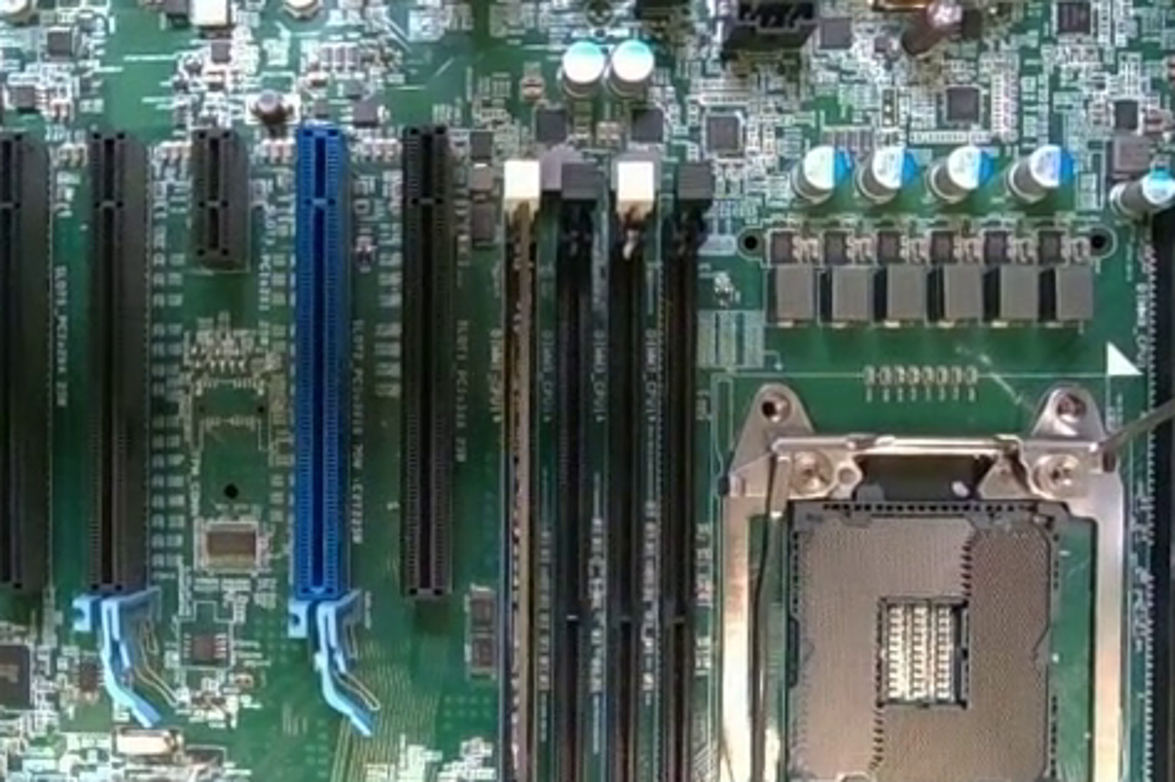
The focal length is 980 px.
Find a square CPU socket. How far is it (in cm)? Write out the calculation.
Pixel: (922, 654)
Opposite edges: (793, 652), (1047, 652)
Size in pixels = 1047 − 793 = 254 px
Real size ≈ 4.8 cm
Distance from the camera = focal length × real size / size in pixels = 980 × 4.8 / 254 = 18.5 cm
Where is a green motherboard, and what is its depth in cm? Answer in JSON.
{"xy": [234, 480], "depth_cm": 19.7}
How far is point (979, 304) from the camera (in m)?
0.183
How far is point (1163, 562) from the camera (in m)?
0.186
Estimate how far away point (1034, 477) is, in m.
0.184
